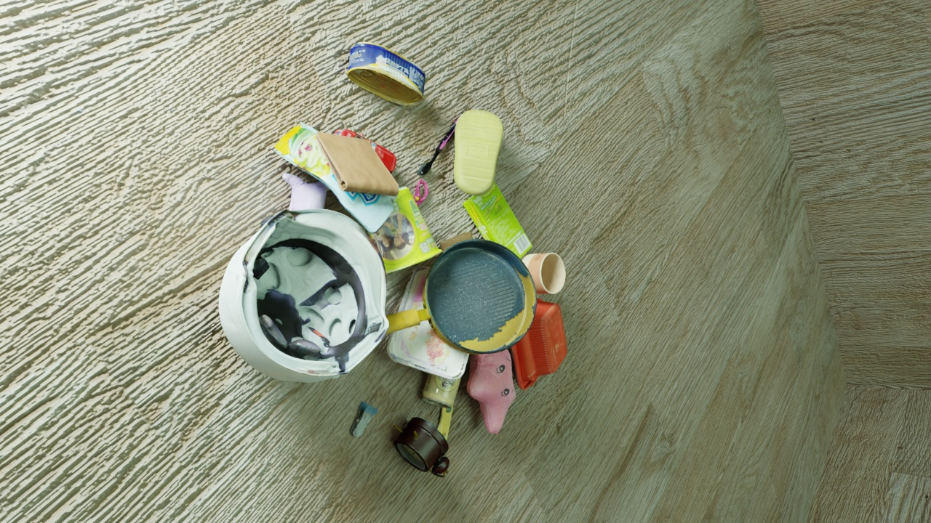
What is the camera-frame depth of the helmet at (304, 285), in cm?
92.1
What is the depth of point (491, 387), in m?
1.22
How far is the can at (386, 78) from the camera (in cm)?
110.7
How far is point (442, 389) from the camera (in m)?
1.16
